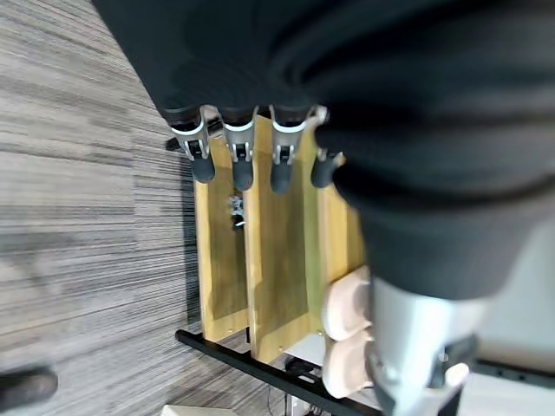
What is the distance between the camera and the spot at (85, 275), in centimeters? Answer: About 56.4 centimeters.
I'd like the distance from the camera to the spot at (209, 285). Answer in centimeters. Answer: Close to 68.8 centimeters.
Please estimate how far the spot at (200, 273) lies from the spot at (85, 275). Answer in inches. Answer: Approximately 9.5 inches.
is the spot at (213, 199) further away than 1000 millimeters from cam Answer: No
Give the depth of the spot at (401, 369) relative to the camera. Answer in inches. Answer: The camera is 4.2 inches from the spot at (401, 369).
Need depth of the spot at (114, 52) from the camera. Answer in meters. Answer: The camera is 0.601 meters from the spot at (114, 52).
